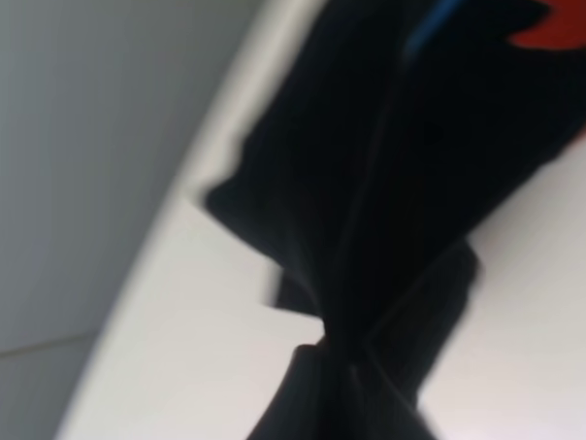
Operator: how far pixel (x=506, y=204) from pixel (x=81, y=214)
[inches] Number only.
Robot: 13.8
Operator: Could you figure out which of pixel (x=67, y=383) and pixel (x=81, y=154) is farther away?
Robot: pixel (x=67, y=383)
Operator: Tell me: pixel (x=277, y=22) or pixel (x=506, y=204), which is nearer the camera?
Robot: pixel (x=506, y=204)
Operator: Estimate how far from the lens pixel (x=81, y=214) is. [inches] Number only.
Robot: 19.8
